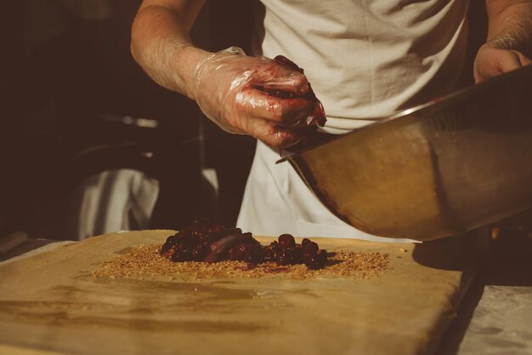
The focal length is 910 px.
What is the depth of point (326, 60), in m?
1.291
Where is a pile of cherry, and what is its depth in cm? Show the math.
Position in the image: (239, 247)
Opposite edges: (166, 242), (325, 255)
Span in pixels = sqrt((325 - 166)^2 + (255 - 242)^2) = 160 px
True span ≈ 18.9 cm
Depth = focal length * true span / span in pixels = 910 * 18.9 / 160 = 107.5 cm
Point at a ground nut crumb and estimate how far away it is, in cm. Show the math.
Position in the image: (240, 270)
Opposite edges: (94, 270), (387, 267)
Span in pixels = sqrt((387 - 94)^2 + (270 - 267)^2) = 293 px
True span ≈ 33.5 cm
Depth = focal length * true span / span in pixels = 910 * 33.5 / 293 = 104.0 cm
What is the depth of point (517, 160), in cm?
87.5
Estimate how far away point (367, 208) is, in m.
0.925
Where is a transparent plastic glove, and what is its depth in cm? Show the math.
Position in the image: (257, 96)
Opposite edges: (196, 74), (324, 123)
Span in pixels = sqrt((324 - 196)^2 + (123 - 74)^2) = 137 px
True span ≈ 14.5 cm
Depth = focal length * true span / span in pixels = 910 * 14.5 / 137 = 96.3 cm
